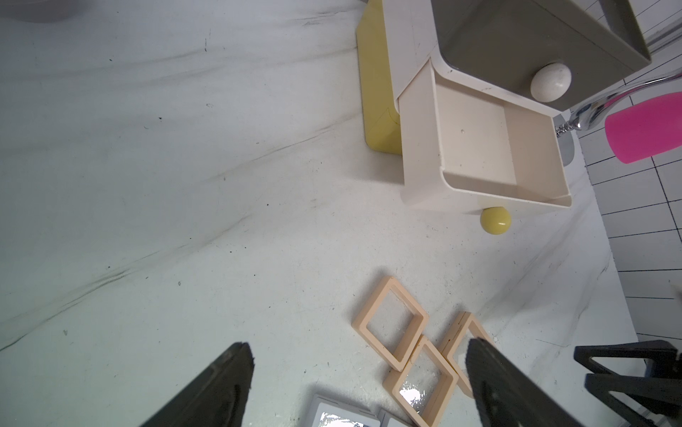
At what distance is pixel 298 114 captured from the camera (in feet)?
0.965

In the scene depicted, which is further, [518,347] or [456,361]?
[518,347]

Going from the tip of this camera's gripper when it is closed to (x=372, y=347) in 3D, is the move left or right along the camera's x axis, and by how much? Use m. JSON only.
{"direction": "right", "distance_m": 0.023}

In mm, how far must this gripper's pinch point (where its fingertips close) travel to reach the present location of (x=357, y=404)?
205

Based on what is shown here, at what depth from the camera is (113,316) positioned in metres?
0.184

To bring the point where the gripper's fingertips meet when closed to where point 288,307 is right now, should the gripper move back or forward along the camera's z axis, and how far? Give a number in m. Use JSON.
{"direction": "forward", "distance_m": 0.145}

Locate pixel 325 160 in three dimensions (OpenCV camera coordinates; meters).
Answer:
(-0.032, -0.063, 0.296)

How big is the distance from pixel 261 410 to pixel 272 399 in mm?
11

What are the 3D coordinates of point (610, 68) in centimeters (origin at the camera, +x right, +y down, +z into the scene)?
(22.9, -12.2, 21.2)

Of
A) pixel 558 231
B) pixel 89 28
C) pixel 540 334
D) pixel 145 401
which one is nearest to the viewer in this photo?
pixel 145 401

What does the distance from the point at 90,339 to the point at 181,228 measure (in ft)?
0.305

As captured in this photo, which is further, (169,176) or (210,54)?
(210,54)

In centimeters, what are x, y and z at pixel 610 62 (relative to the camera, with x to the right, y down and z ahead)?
(22.1, -12.3, 20.5)

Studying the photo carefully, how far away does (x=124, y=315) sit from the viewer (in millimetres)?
187

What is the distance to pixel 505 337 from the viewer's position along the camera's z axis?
366mm

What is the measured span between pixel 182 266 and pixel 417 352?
26.1 centimetres

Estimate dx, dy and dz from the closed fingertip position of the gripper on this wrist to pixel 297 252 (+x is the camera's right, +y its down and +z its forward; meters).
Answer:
(-0.058, -0.013, 0.162)

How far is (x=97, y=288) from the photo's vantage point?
18.4 centimetres

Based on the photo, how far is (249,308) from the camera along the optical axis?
22.5cm

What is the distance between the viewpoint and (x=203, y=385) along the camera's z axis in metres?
0.069

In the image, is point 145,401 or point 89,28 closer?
point 145,401

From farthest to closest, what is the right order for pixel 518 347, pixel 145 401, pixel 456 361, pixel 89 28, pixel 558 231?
pixel 558 231 → pixel 518 347 → pixel 456 361 → pixel 89 28 → pixel 145 401

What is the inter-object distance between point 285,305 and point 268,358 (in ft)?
0.147

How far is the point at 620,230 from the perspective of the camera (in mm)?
610

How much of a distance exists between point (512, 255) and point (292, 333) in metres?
0.383

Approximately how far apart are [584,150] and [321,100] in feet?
2.592

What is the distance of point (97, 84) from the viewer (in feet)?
0.695
